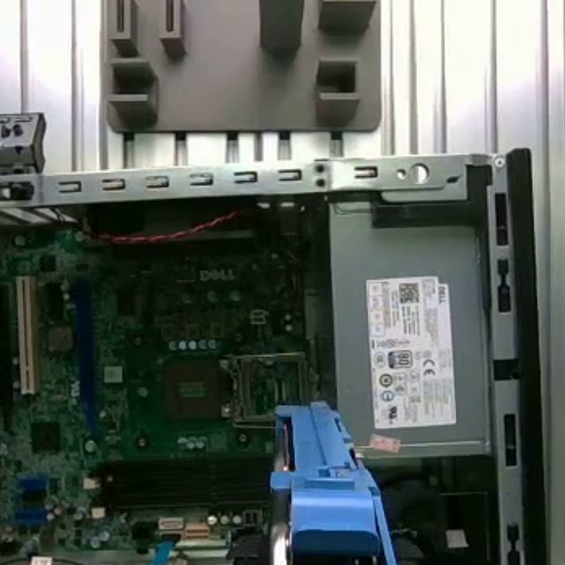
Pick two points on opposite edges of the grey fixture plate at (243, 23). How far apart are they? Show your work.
Actual size ~ 20.1 cm
Edges: (108, 25), (378, 25)
Apparent size = 378 - 108 = 270 px
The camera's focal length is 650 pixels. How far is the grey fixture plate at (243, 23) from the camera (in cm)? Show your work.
Distance from the camera = focal length * actual size / apparent size = 650 * 20.1 / 270 = 48.4 cm
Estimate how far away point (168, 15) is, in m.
0.461
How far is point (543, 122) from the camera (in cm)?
48.9
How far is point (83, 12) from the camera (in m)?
0.491
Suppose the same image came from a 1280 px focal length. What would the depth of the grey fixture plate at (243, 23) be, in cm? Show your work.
Distance from the camera = focal length * actual size / apparent size = 1280 * 20.1 / 270 = 95.3 cm
